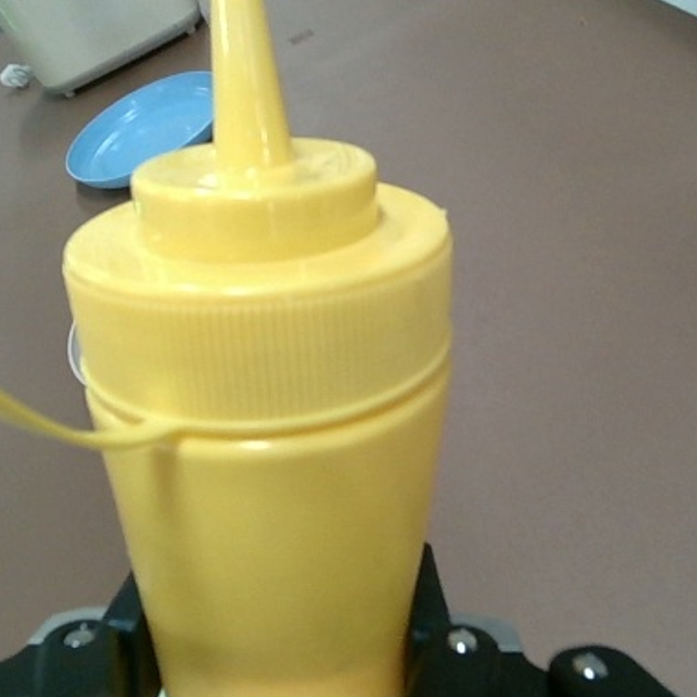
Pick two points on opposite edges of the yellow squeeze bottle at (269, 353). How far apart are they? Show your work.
Actual size: about 4.5 cm
Opposite edges: (83, 353), (449, 353)
Size in pixels = 449 - 83 = 366 px
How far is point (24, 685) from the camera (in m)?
0.111
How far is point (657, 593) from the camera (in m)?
0.311
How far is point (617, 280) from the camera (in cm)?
43.6
